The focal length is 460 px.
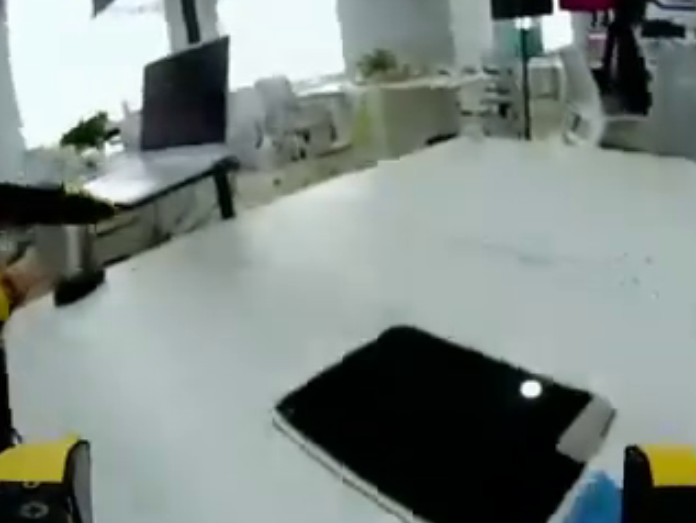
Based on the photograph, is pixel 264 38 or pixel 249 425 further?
pixel 264 38

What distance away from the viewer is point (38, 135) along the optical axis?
11.995 ft

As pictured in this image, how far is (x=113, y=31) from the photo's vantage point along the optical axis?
12.506ft

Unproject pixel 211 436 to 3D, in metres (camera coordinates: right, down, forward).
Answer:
(-0.108, 0.141, 0.344)

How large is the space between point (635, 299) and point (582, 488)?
25.1cm

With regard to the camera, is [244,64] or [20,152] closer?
[20,152]

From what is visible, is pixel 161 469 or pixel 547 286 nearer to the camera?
pixel 161 469

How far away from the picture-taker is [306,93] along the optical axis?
182.63 inches

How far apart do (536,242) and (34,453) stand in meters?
0.59

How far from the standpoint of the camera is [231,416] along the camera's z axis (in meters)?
0.36

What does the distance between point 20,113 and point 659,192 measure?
4.83 meters

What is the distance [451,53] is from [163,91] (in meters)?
6.29

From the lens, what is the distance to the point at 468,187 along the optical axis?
0.83 m

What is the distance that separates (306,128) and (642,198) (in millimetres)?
4061

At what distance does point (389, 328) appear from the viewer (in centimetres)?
44.4

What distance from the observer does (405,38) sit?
585.4 centimetres

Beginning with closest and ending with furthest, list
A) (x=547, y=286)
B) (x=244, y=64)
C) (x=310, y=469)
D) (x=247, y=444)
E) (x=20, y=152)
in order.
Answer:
(x=310, y=469), (x=247, y=444), (x=547, y=286), (x=20, y=152), (x=244, y=64)

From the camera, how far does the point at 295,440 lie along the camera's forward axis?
33.1cm

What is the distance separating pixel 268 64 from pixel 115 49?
1.79m

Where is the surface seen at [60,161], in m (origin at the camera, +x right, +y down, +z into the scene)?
(-1.666, -0.569, 2.281)

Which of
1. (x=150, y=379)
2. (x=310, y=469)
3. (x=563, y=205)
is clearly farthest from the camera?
(x=563, y=205)

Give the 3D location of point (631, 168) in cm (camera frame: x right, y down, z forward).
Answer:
(58.2, -18.6, 81.4)

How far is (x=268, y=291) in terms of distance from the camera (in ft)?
1.86
